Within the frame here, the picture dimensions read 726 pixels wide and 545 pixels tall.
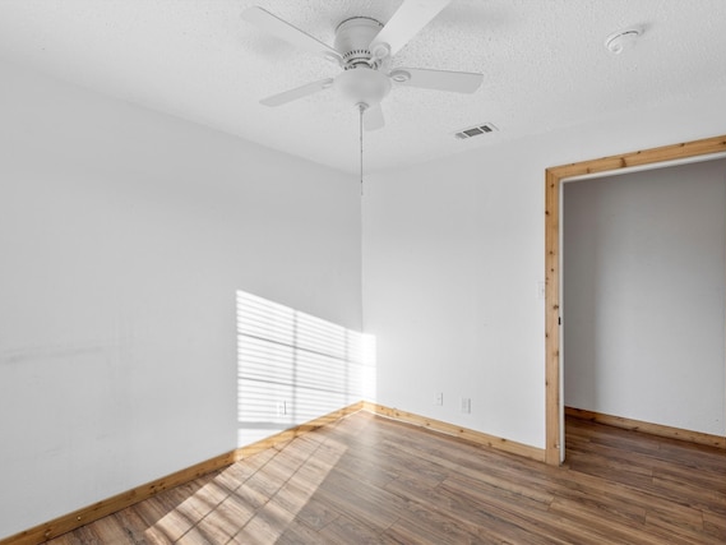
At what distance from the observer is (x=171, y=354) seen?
254cm

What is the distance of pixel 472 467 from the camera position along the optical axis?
2842mm

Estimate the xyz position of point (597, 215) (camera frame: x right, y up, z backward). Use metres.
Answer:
(2.22, 0.54, -3.83)

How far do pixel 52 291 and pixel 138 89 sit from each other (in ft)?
3.96

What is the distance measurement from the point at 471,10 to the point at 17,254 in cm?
239

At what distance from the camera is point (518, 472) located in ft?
9.10

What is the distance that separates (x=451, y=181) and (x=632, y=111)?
4.33ft

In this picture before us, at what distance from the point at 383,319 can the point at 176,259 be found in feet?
6.71

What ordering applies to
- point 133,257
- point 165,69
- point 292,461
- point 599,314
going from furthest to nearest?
point 599,314, point 292,461, point 133,257, point 165,69

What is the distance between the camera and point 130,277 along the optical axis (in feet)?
7.72

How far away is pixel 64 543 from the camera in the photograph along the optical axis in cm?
200

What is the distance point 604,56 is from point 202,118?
2.32 meters

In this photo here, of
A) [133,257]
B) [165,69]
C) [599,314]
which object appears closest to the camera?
[165,69]

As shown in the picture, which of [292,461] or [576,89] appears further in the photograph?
[292,461]

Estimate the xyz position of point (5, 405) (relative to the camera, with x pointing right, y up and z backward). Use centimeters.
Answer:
(-176, -65, -190)

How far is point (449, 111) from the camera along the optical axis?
2.56 metres

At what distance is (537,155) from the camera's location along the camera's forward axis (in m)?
3.00

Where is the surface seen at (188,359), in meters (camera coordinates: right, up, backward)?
(-1.18, -0.58, -2.63)

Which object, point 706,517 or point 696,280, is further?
point 696,280

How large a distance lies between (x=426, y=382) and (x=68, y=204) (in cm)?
298

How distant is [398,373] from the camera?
382 cm

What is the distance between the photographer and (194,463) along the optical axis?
2.65 metres

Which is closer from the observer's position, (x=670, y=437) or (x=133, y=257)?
(x=133, y=257)
